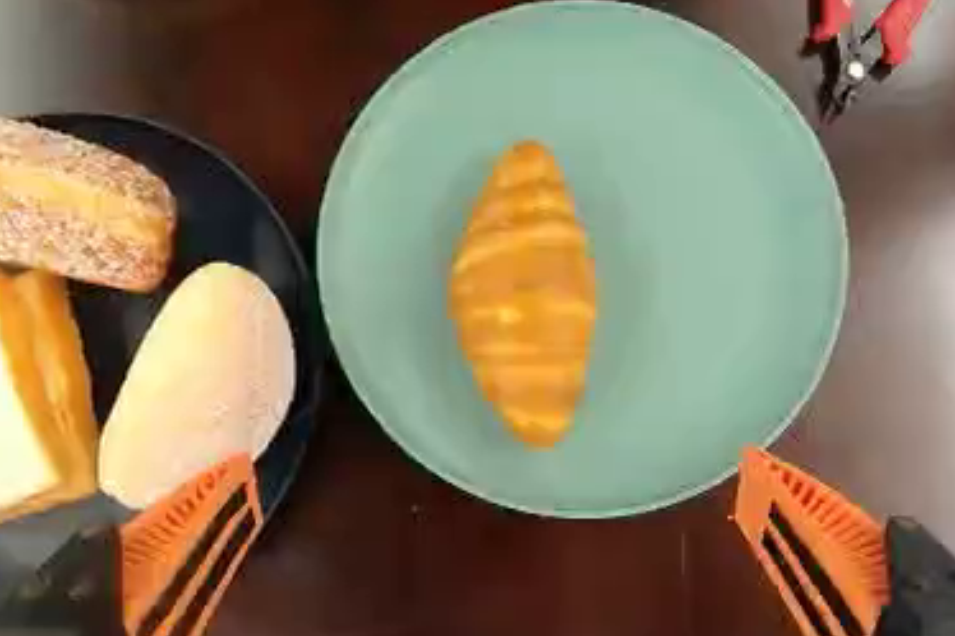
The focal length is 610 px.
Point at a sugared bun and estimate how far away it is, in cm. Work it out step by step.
Location: (208, 384)
Edge pixels: (133, 360), (274, 431)
Apparent size = √((274 − 133)² + (431 − 360)²) = 158 px
True size ≈ 6.5 cm
Distance = focal length × true size / apparent size = 610 × 6.5 / 158 = 25.1 cm
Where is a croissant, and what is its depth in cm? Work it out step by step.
Location: (519, 274)
Edge pixels: (523, 144), (523, 440)
Apparent size = 440 − 144 = 296 px
True size ≈ 14.0 cm
Distance = focal length × true size / apparent size = 610 × 14.0 / 296 = 28.9 cm
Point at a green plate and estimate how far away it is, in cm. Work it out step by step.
Location: (695, 172)
Edge pixels: (317, 257), (846, 257)
Apparent size = 846 − 317 = 529 px
True size ≈ 25.9 cm
Distance = focal length × true size / apparent size = 610 × 25.9 / 529 = 29.9 cm
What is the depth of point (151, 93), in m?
0.328
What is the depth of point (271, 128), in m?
0.325
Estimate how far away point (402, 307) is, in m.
0.306
